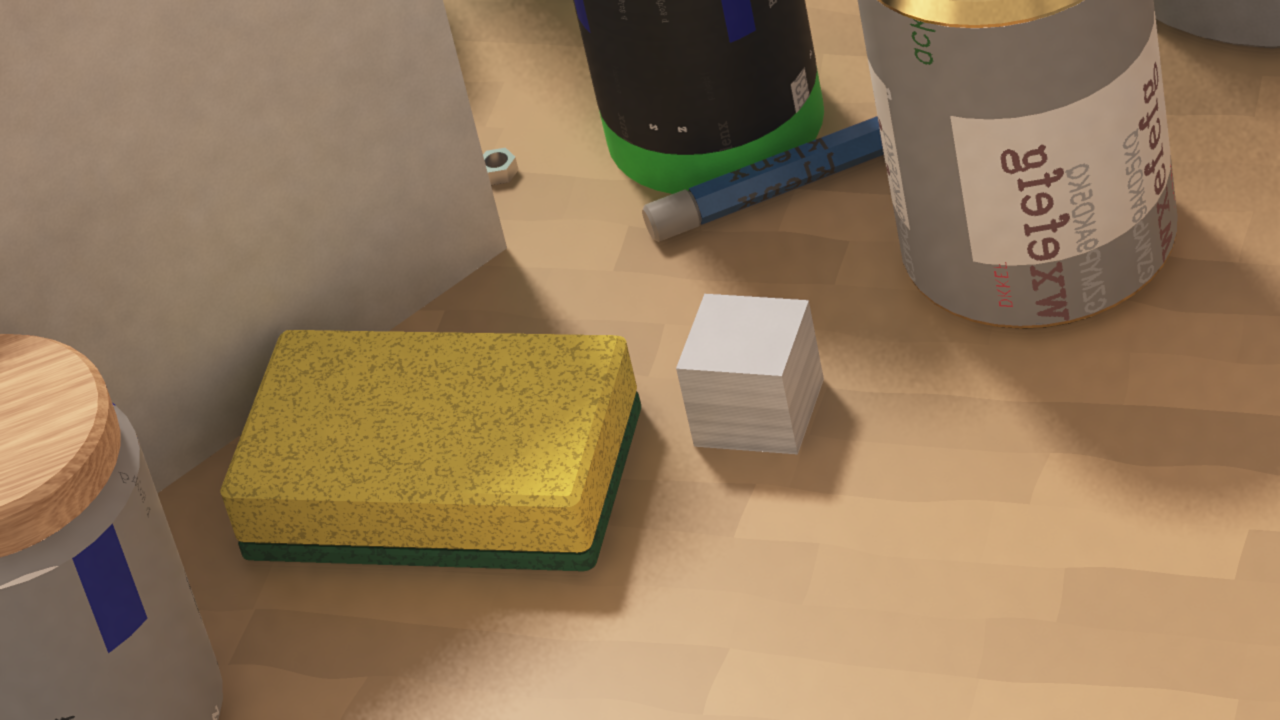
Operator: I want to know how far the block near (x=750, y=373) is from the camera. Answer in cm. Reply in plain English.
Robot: The depth at the block near (x=750, y=373) is 104.5 centimeters.
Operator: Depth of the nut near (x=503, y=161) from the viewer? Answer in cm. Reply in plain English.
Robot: Measured from the camera, the nut near (x=503, y=161) is 116.6 centimeters away.
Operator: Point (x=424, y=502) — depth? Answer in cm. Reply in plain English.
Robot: From the lens, point (x=424, y=502) is about 103.7 centimeters away.
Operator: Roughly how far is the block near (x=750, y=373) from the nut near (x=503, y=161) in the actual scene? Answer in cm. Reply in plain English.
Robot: The distance from the block near (x=750, y=373) to the nut near (x=503, y=161) is 15.0 centimeters.
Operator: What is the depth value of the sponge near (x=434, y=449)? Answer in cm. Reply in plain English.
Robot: The sponge near (x=434, y=449) appears at a camera distance of 104.8 centimeters.
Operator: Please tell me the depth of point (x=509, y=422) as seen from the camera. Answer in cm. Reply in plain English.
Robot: From the viewpoint of this photo, point (x=509, y=422) is 105.0 centimeters away.
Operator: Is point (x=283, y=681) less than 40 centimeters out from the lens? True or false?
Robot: false
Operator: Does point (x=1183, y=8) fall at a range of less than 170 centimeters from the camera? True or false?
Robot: true
